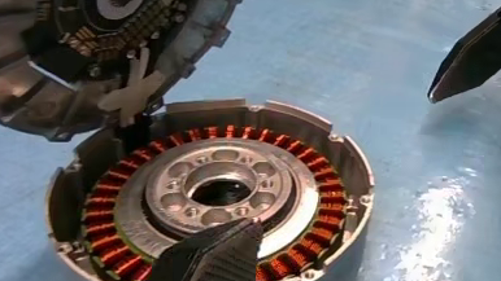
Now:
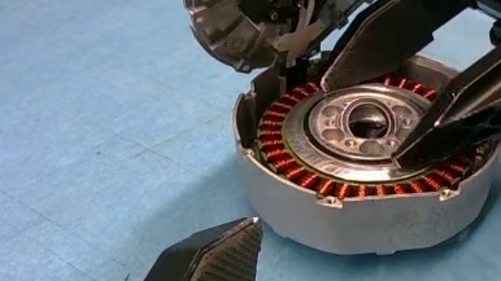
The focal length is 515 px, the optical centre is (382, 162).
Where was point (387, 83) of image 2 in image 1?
[246, 137]
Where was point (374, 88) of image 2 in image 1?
[230, 143]
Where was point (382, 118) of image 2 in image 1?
[243, 177]
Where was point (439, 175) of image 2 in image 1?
[303, 249]
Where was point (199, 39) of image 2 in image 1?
out of view
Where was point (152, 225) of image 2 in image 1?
out of view
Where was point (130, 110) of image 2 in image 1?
out of view
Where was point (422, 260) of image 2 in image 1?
out of view
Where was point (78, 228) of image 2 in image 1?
out of view
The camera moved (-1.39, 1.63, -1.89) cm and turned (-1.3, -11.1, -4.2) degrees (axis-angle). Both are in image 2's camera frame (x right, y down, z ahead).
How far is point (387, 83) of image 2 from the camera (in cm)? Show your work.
In image 1: (246, 137)
Lens distortion: small
Corrected for the turn = (246, 137) rotated by (1.3, 11.1, 4.2) degrees = (351, 120)
Shift in y = 120 - 83 = 37 px
Pixels from centre = 120 - 162 = -42 px
Depth = (focal length × move down - pixels from centre × move ahead) / shift = (515 × 1.63 - (-42) × (-1.89)) / 37 = (839.45 - 79.38) / 37 = 760.07 / 37 = 20.5 cm
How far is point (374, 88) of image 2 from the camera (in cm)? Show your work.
In image 1: (230, 143)
Lens distortion: small
Corrected for the turn = (230, 143) rotated by (1.3, 11.1, 4.2) degrees = (336, 125)
Shift in x = 336 - 374 = -38 px
Pixels from centre = 336 - 382 = -46 px
Depth = (focal length × move right - pixels from centre × move ahead) / shift = (515 × (-1.39) - (-46) × (-1.89)) / (-38) = (-715.85 - 86.94) / (-38) = -802.79 / (-38) = 21.1 cm
